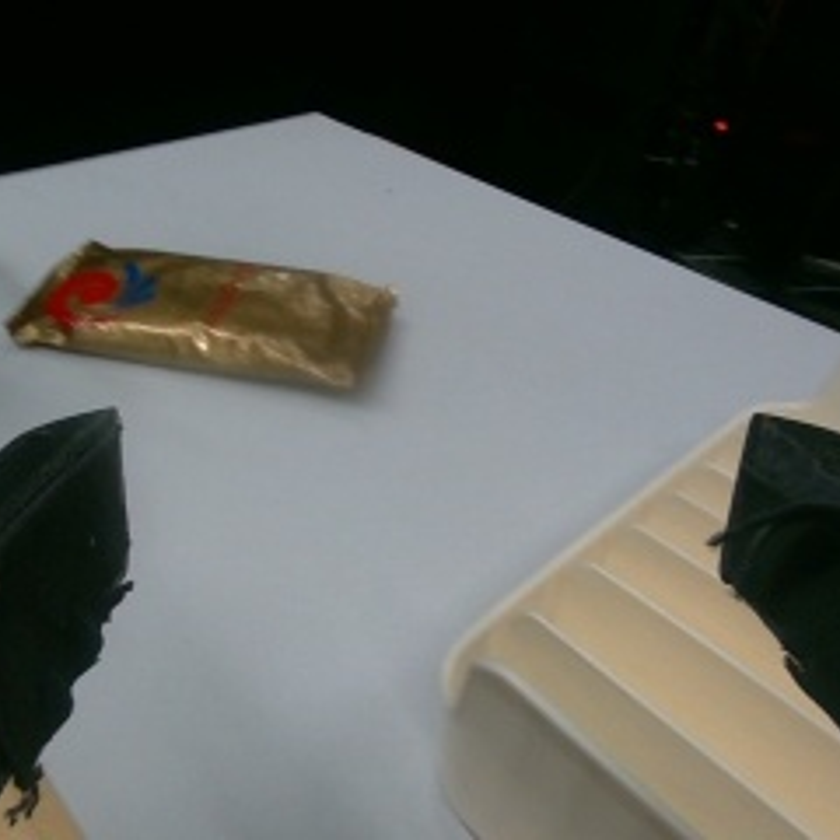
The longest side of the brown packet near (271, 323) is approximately 19.3 centimeters.
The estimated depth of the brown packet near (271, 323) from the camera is 39.6 centimeters.
